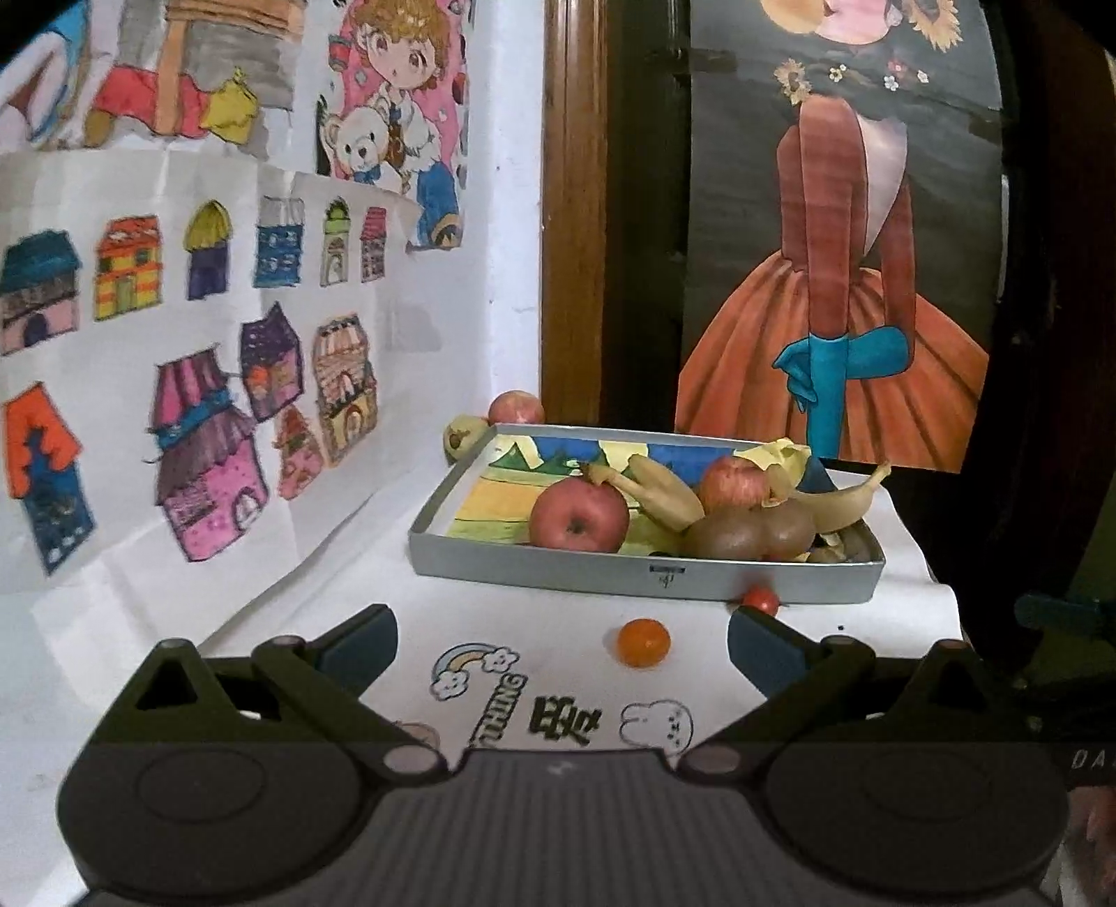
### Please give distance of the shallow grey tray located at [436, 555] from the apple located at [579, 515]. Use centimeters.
about 10.8 centimeters

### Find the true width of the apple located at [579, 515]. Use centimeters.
about 6.7 centimeters

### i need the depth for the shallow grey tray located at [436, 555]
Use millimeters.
about 364 millimeters

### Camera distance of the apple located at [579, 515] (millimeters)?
about 349 millimeters

